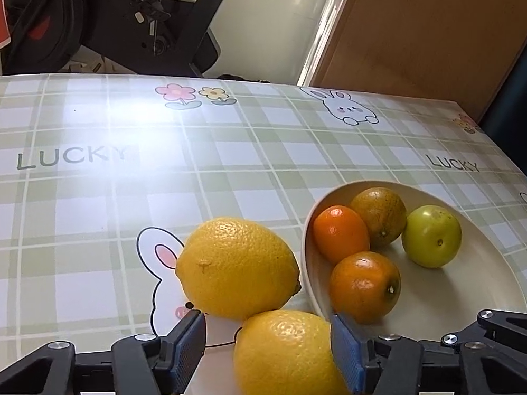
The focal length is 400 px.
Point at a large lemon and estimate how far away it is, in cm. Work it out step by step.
Location: (237, 271)
Endpoints: (181, 284), (290, 249)
Size in the image = sqrt((290 - 181)^2 + (284 - 249)^2) = 114 px
Physical size ≈ 5.7 cm
Depth = focal length * physical size / size in the image = 400 * 5.7 / 114 = 20.0 cm
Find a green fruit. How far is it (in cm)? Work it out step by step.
Location: (433, 230)
Endpoints: (423, 266), (441, 206)
Size in the image = sqrt((441 - 423)^2 + (266 - 206)^2) = 63 px
Physical size ≈ 4.4 cm
Depth = focal length * physical size / size in the image = 400 * 4.4 / 63 = 27.9 cm
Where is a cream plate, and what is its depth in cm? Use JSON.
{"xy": [439, 302], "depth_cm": 26.2}
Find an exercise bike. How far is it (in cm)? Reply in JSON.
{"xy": [152, 35], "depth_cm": 83.1}
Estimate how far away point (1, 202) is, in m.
0.216
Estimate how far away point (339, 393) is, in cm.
15.3
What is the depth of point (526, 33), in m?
0.489
